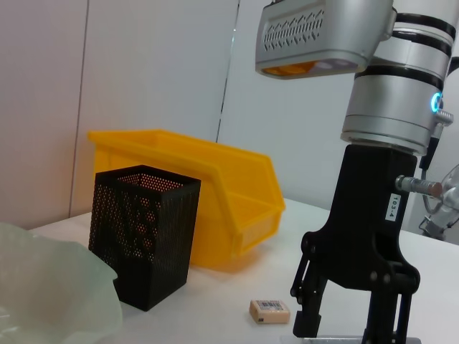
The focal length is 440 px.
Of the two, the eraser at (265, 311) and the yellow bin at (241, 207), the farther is the yellow bin.
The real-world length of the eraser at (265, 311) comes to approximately 36 mm.
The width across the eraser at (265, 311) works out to 21 mm.
